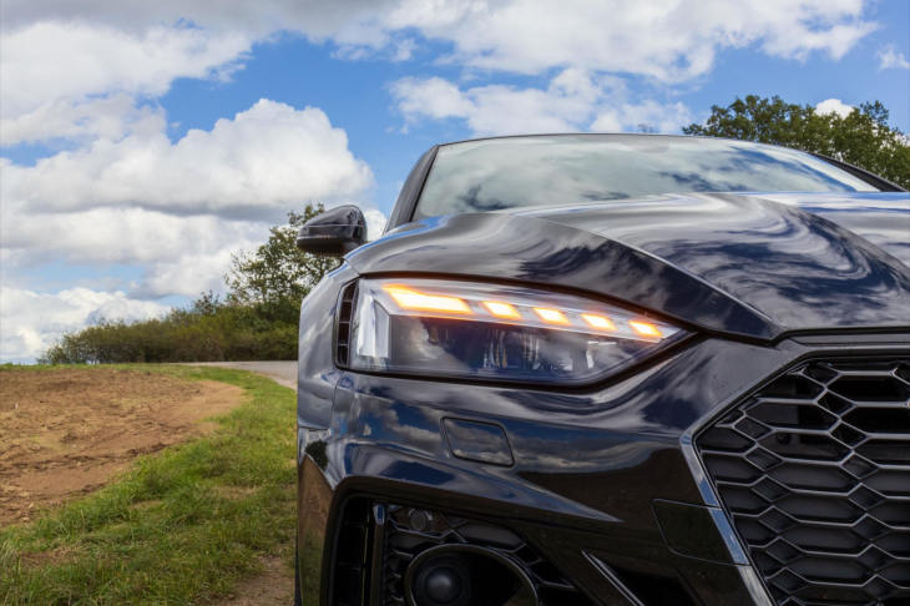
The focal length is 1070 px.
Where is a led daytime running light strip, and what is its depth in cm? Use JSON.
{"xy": [509, 312], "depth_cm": 170.1}
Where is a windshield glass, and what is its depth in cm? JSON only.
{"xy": [616, 172], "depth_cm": 284.0}
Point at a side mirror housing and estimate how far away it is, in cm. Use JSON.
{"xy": [333, 232], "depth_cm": 269.0}
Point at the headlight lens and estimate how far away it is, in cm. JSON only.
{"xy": [494, 332], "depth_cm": 168.9}
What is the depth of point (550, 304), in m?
1.698
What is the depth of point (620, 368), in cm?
163.0
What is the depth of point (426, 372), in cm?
169.0
